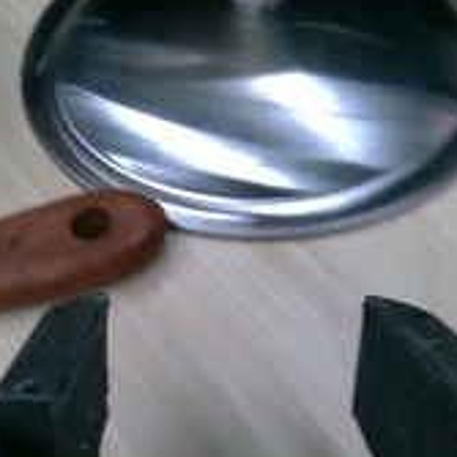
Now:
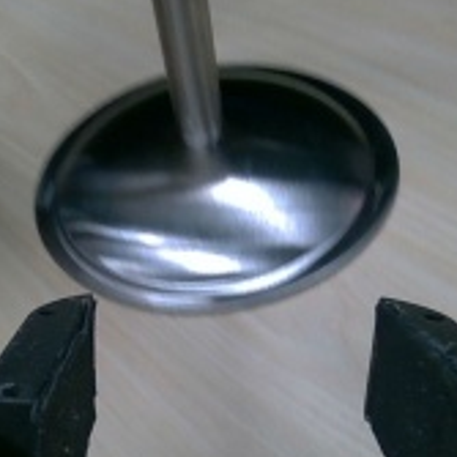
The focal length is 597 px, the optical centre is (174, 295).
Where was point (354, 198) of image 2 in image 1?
[449, 112]
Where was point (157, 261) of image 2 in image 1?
[181, 164]
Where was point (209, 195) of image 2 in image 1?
[259, 88]
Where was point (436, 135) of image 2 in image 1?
out of view
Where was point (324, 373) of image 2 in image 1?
hidden
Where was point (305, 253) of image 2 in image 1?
[380, 175]
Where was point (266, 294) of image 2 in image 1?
[325, 222]
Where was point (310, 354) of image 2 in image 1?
hidden
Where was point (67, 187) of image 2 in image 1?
[66, 52]
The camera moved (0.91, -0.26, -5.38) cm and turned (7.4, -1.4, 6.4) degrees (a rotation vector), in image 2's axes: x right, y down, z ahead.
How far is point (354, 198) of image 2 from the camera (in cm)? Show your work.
In image 1: (449, 112)
Lens distortion: small
Without the rotation = (449, 112) rotated by (-7.4, 1.4, -6.4) degrees = (440, 163)
Parallax in x = 440 − 354 = 86 px
Pixels from centre = 440 − 174 = 266 px
Depth = (focal length × move right − pixels from centre × move ahead) ÷ parallax = (597 × 0.91 − 266 × (-5.38)) ÷ 86 = (543.27 − (-1431.08)) ÷ 86 = 1974.35 ÷ 86 = 23.0 cm
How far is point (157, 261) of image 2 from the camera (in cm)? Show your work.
In image 1: (181, 164)
Lens distortion: small
Without the rotation = (181, 164) rotated by (-7.4, 1.4, -6.4) degrees = (185, 242)
Parallax in x = 185 − 157 = 28 px
Pixels from centre = 185 − 174 = 11 px
Depth = (focal length × move right − pixels from centre × move ahead) ÷ parallax = (597 × 0.91 − 11 × (-5.38)) ÷ 28 = (543.27 − (-59.18)) ÷ 28 = 602.45 ÷ 28 = 21.5 cm
